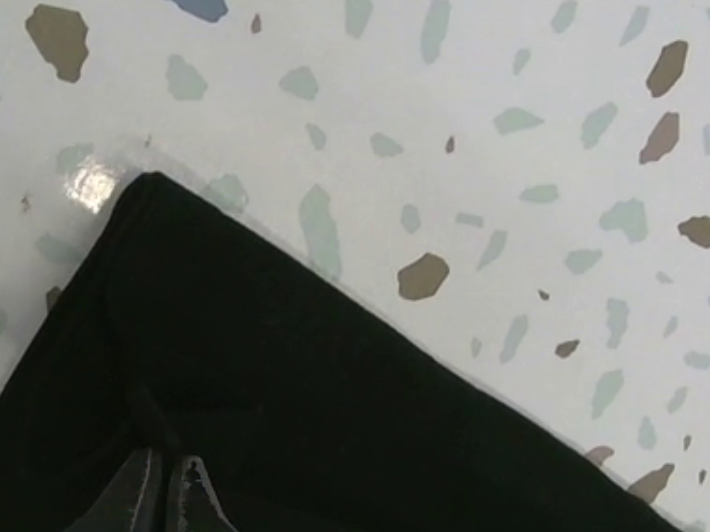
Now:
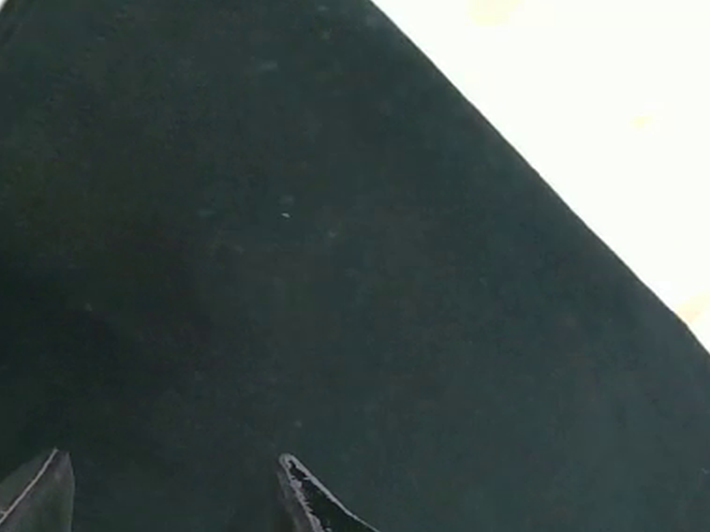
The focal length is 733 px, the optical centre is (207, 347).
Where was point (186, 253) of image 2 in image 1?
hidden
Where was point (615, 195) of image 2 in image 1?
[552, 409]
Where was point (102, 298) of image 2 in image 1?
out of view
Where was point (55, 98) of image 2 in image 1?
[73, 402]
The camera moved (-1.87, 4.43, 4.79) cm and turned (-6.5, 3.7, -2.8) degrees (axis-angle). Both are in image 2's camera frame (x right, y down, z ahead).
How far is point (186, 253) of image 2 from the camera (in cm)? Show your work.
Match in image 1: hidden, so can't triangulate
Depth ≈ 18.0 cm
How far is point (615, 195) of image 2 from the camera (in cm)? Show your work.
Match in image 1: (552, 409)
Lens distortion: small
Corrected for the turn = (552, 409) rotated by (6.5, -3.7, 2.8) degrees = (493, 340)
Parallax in y = 340 - 195 = 145 px
Pixels from centre = 340 - 347 = -7 px
Depth = (focal length · move down - pixels from centre · move ahead) / parallax = (733 · 4.43 - (-7) · 4.79) / 145 = (3247.19 - (-33.53)) / 145 = 3280.72 / 145 = 22.6 cm
